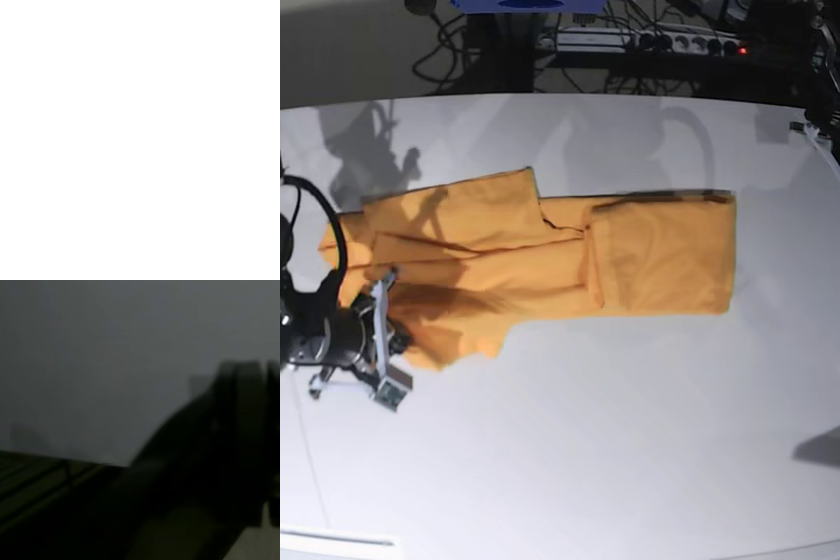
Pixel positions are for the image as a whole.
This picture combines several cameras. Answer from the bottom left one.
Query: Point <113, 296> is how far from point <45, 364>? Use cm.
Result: 6.8 cm
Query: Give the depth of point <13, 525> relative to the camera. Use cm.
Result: 47.9 cm
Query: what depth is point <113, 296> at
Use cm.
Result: 20.7 cm
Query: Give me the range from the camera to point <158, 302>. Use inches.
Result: 7.6 in
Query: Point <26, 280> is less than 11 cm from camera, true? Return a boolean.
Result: false
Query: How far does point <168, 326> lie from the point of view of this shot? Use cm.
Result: 19.4 cm
